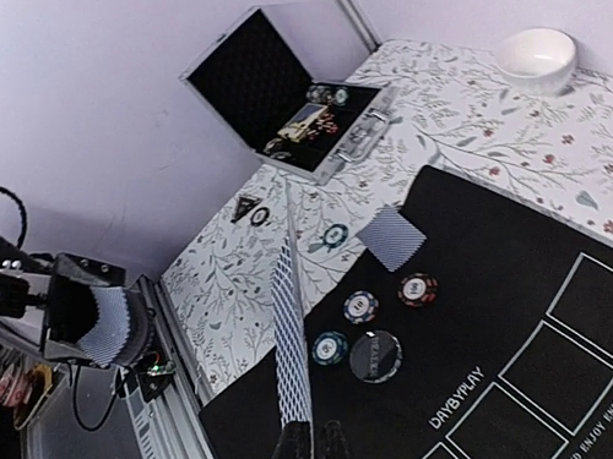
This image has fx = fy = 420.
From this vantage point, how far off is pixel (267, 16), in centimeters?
71.4cm

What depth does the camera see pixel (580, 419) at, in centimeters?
28.5cm

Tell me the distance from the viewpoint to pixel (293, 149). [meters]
0.758m

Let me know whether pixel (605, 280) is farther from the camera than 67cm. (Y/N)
N

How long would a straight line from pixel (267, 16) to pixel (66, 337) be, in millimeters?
645mm

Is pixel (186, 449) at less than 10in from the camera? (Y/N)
N

